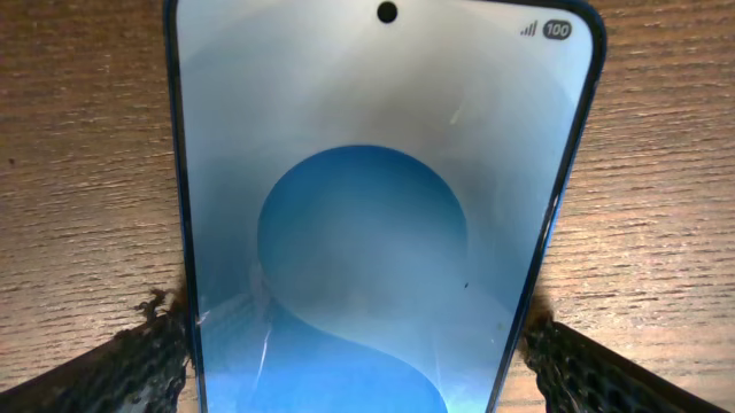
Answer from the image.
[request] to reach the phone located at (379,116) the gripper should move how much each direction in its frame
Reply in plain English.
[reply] About 0.1 inches to the right, 2.2 inches up and 0.0 inches back.
